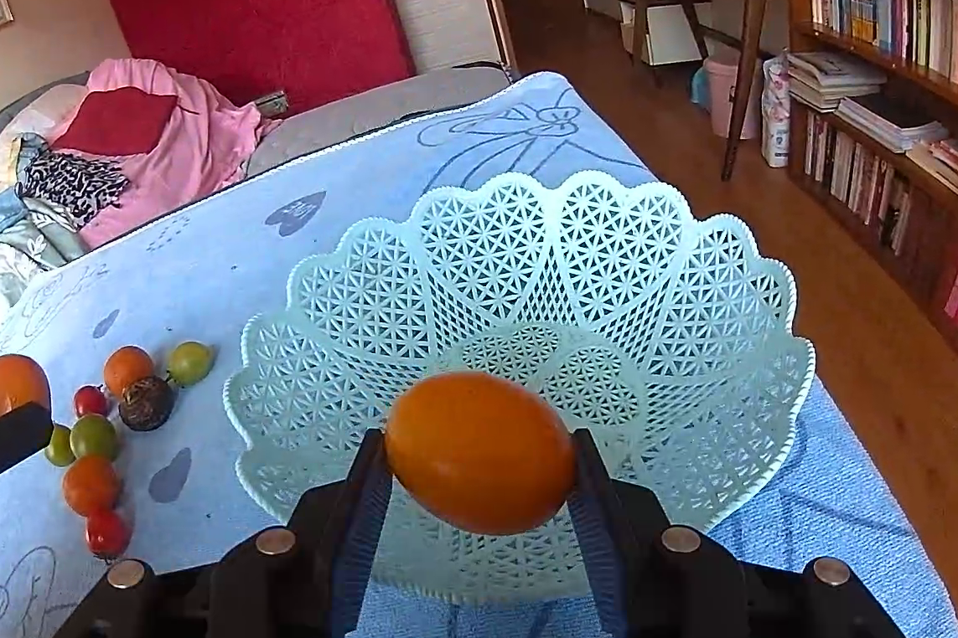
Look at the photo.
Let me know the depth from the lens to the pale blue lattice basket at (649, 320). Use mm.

It's about 229 millimetres away.

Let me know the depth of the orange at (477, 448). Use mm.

It's about 102 millimetres away.

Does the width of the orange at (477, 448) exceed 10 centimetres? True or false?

False

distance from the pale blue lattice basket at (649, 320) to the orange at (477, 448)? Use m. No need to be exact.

They're about 0.15 metres apart.

